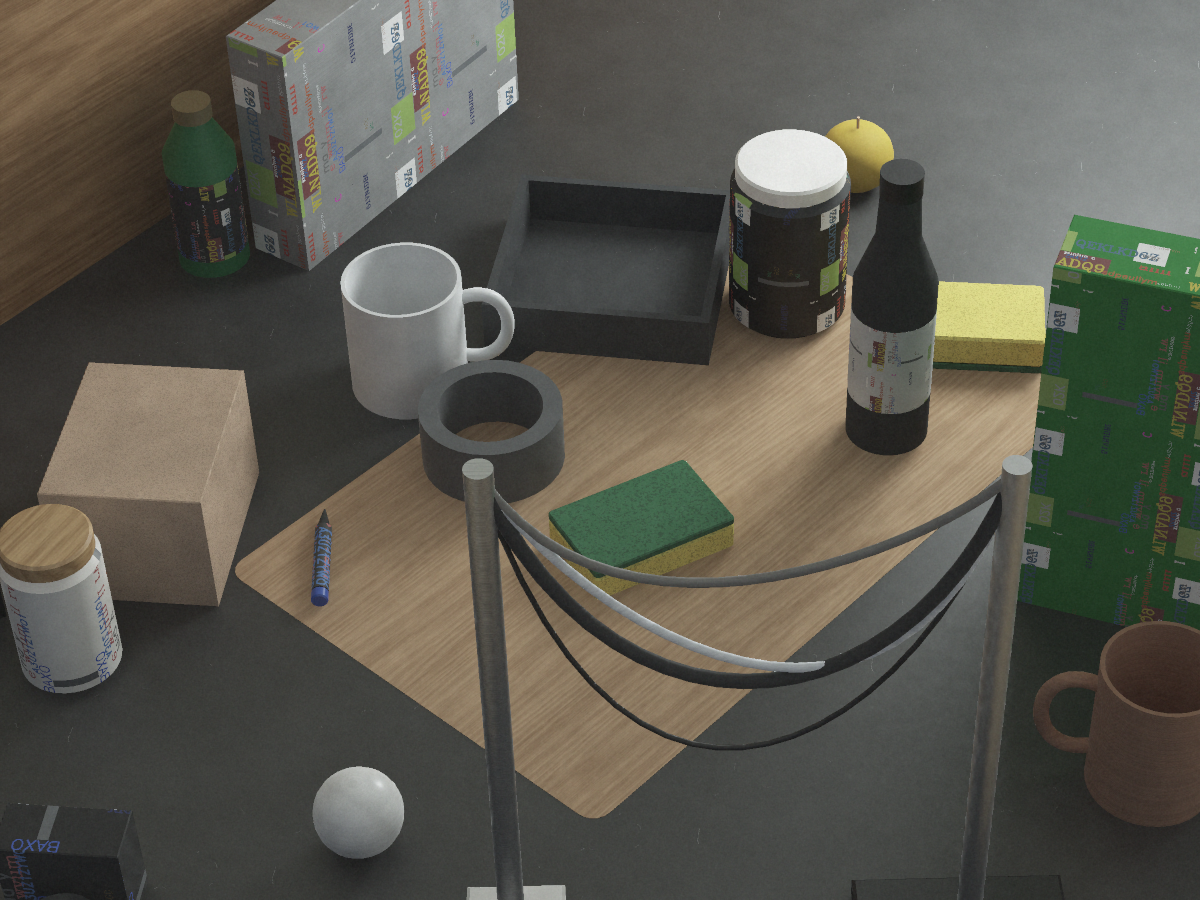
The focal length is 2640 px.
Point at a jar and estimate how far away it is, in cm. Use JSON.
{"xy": [789, 233], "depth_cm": 193.9}
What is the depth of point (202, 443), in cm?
179.4
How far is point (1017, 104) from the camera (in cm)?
223.7
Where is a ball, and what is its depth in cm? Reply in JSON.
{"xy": [358, 812], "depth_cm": 161.2}
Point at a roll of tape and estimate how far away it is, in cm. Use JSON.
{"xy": [493, 402], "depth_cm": 193.9}
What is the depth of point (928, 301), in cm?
182.9
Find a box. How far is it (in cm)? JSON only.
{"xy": [159, 476], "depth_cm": 177.1}
